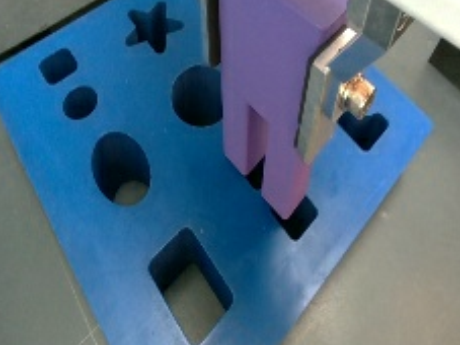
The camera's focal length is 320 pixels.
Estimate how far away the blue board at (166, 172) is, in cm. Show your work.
True size ≈ 23.9 cm
Edge pixels: (11, 61), (320, 283)
Apparent size = √((320 - 11)² + (283 - 61)²) = 380 px
Distance = focal length · true size / apparent size = 320 · 23.9 / 380 = 20.1 cm
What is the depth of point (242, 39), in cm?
14.1
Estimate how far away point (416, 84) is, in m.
0.314
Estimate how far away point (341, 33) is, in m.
0.111
